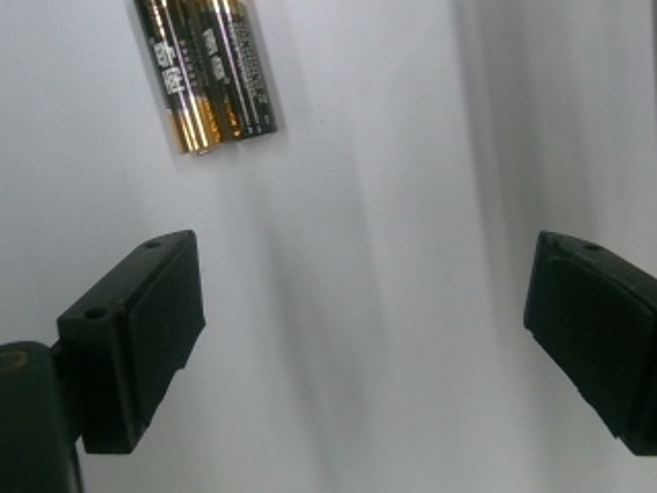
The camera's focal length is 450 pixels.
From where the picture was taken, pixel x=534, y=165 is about 6.1 inches away.
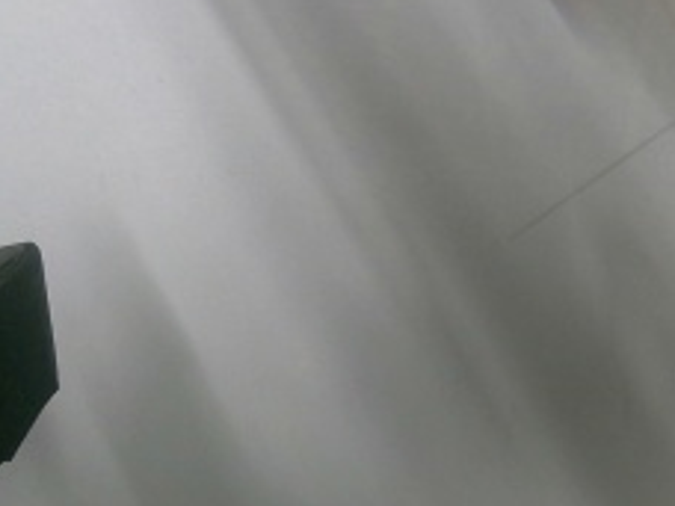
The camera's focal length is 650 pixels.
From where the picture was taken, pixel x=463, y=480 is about 5.0 inches away.
